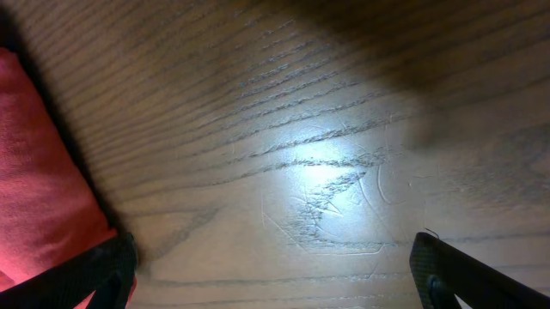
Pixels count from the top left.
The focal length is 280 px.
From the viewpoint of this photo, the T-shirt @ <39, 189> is 14.9 cm away.
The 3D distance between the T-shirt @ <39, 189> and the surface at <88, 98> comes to 5.7 cm.
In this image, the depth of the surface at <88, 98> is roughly 14.5 cm.
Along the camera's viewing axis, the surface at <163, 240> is 18.7 cm out.
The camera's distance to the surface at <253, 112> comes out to 12.8 cm.
